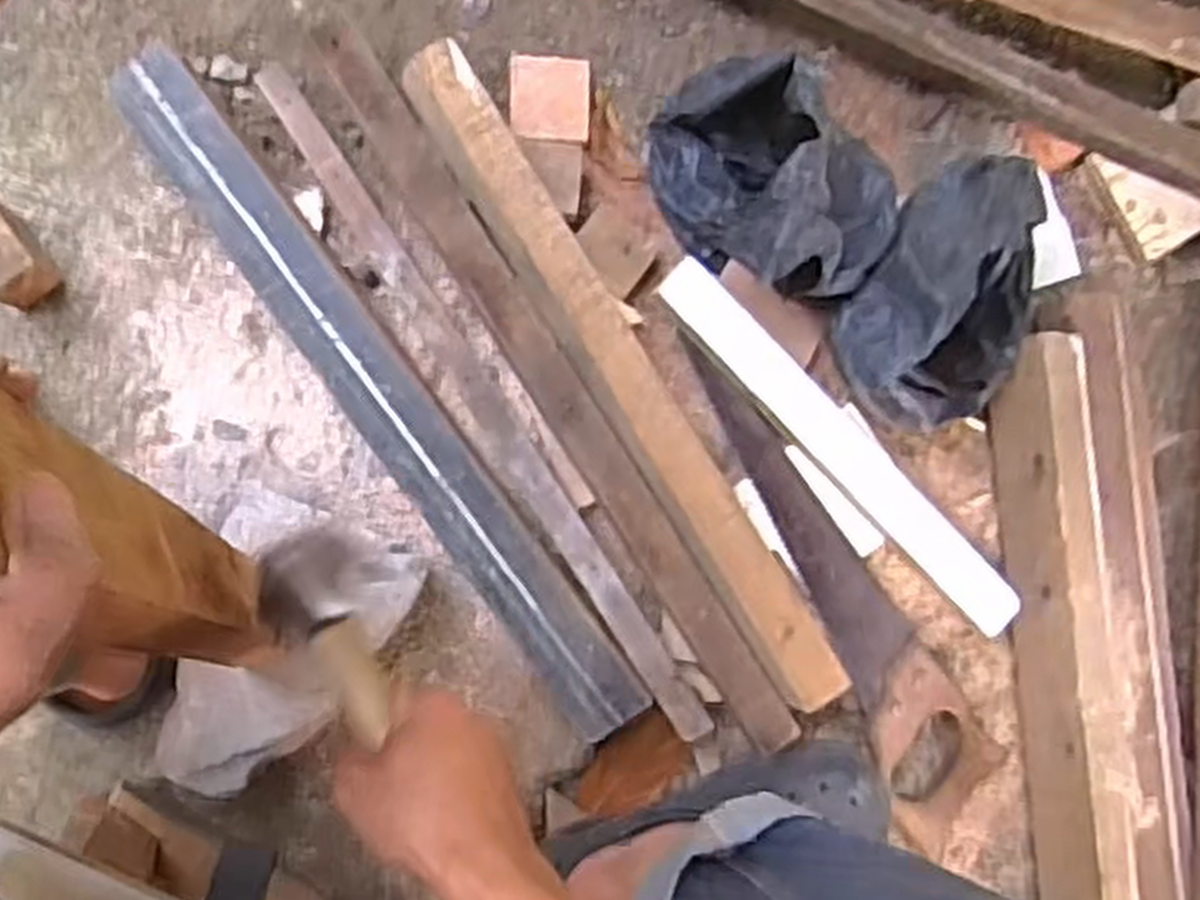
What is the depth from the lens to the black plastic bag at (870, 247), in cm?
77.3
